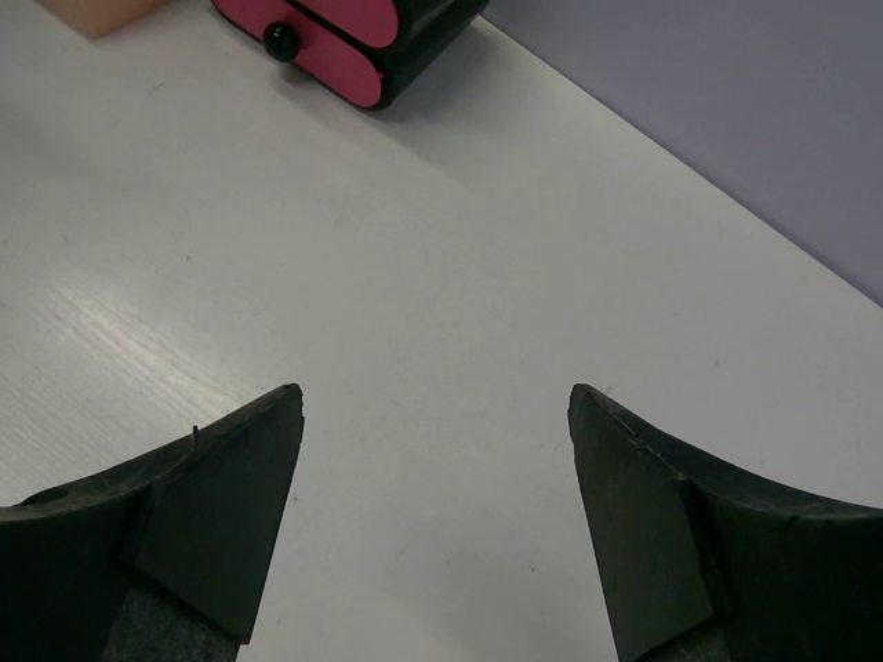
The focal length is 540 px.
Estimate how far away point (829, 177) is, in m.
0.511
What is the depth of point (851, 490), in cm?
45.7
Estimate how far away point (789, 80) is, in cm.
47.3
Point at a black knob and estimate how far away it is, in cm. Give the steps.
Position in the image: (280, 37)
Edge pixels: (262, 42), (300, 42)
Size in the image = 300 − 262 = 38 px
True size ≈ 2.9 cm
Distance from the camera = focal length × true size / size in the image = 540 × 2.9 / 38 = 41.2 cm
